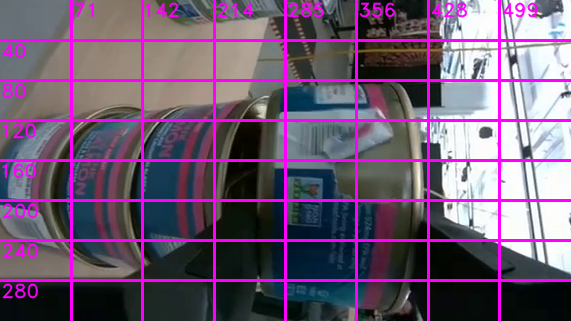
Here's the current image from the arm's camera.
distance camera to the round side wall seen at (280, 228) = 9.1 centimeters.
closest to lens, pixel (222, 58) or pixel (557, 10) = Pixel (222, 58).
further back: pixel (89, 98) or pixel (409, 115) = Pixel (89, 98).
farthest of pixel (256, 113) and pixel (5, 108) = Pixel (5, 108).
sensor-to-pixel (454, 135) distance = 428.4 centimeters.
